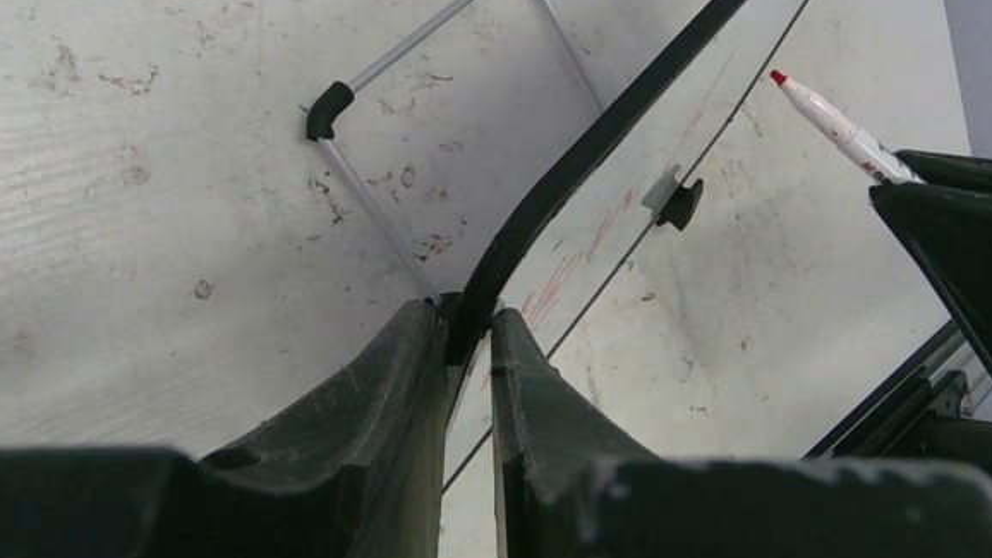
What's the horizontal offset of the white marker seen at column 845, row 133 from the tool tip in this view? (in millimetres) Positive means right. +122
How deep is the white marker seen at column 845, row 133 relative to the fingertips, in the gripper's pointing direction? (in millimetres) 102
